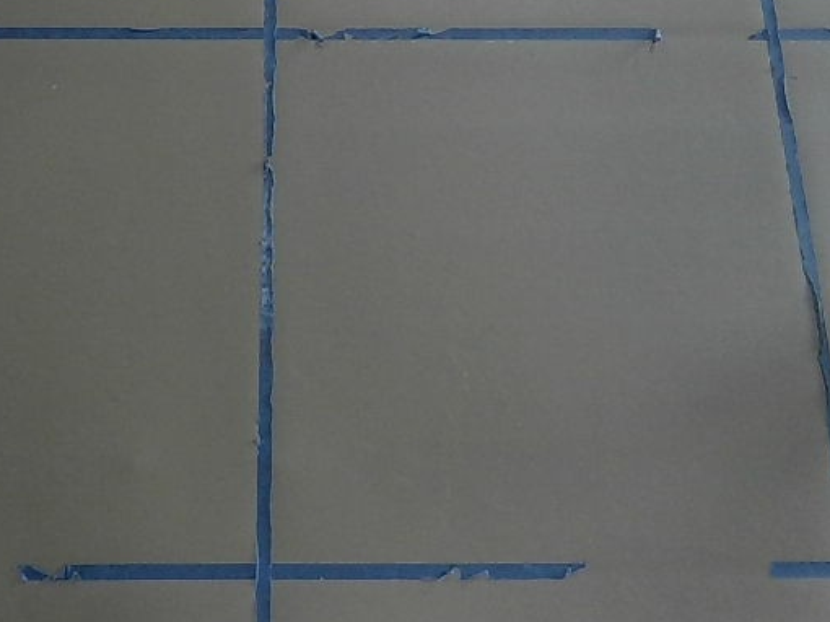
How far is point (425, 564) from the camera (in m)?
0.760
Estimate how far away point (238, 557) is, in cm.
76.2
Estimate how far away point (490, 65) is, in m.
0.891
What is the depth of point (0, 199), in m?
0.851
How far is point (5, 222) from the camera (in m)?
0.845
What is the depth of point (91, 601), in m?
0.747
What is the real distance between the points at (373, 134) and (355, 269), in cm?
10.9
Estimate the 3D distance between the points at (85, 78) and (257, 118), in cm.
14.1
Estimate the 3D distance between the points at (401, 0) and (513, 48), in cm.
9.7
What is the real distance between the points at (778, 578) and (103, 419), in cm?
47.2
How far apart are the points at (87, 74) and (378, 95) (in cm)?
23.0
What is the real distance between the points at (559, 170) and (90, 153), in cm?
35.7
